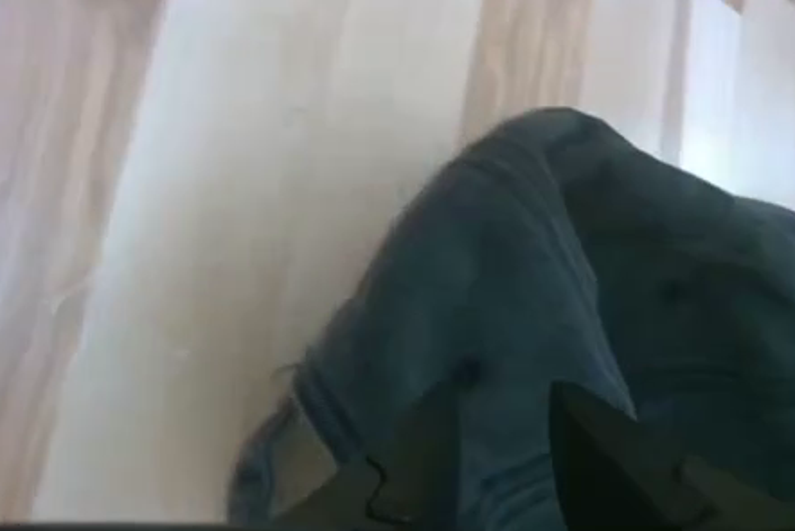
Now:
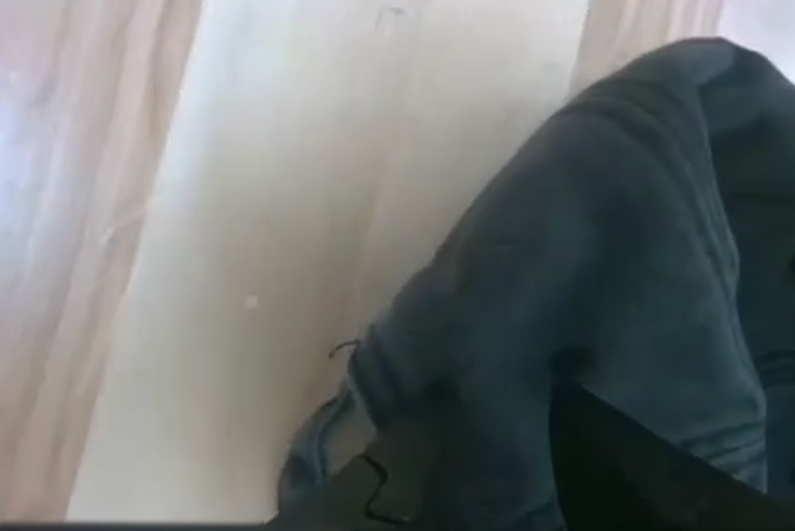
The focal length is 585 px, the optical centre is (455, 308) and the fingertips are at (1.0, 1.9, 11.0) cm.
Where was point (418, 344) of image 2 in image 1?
[345, 363]
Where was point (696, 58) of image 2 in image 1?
[544, 123]
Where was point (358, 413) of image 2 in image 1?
[302, 425]
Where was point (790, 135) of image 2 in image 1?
[626, 181]
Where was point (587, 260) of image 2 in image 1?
[472, 284]
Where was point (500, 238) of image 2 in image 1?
[402, 272]
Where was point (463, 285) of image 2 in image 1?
[376, 310]
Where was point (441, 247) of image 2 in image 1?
[359, 282]
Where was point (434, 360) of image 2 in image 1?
[358, 375]
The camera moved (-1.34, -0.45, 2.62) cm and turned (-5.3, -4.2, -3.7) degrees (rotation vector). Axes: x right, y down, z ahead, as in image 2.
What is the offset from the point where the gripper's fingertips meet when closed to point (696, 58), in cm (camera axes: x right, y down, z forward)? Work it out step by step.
In image 1: (544, 123)
Lens distortion: small
Without the rotation = (544, 123) rotated by (5.3, 4.2, 3.7) degrees = (607, 66)
Shift in x = 607 - 696 = -89 px
Pixels from centre = 607 - 455 = 152 px
Depth = (focal length × move right - pixels from centre × move ahead) / shift = (585 × (-1.34) - 152 × 2.62) / (-89) = (-783.9 - 398.24) / (-89) = -1182.14 / (-89) = 13.3 cm
Right of the camera = (x - centre x) × depth / focal length = (696 - 455) × 13.3 / 585 = 5.5 cm
Down from the camera = (y - centre y) × depth / focal length = (58 - 308) × 13.3 / 585 = -5.7 cm
From the fingertips = (right, down, depth) - fingertips = (5.5, -5.7, 13.3) - (1.0, 1.9, 11.0) = (4.5, -7.6, 2.3) cm
Would the fingertips close on that exact spot? no
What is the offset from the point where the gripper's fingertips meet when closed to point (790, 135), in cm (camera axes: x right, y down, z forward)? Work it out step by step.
In image 1: (626, 181)
Lens distortion: small
Without the rotation = (626, 181) rotated by (5.3, 4.2, 3.7) degrees = (689, 132)
Shift in x = 689 - 790 = -101 px
Pixels from centre = 689 - 455 = 234 px
Depth = (focal length × move right - pixels from centre × move ahead) / shift = (585 × (-1.34) - 234 × 2.62) / (-101) = (-783.9 - 613.08) / (-101) = -1396.98 / (-101) = 13.8 cm
Right of the camera = (x - centre x) × depth / focal length = (790 - 455) × 13.8 / 585 = 7.9 cm
Down from the camera = (y - centre y) × depth / focal length = (135 - 308) × 13.8 / 585 = -4.1 cm
From the fingertips = (right, down, depth) - fingertips = (7.9, -4.1, 13.8) - (1.0, 1.9, 11.0) = (6.9, -6.0, 2.8) cm
Would the fingertips close on that exact spot? no
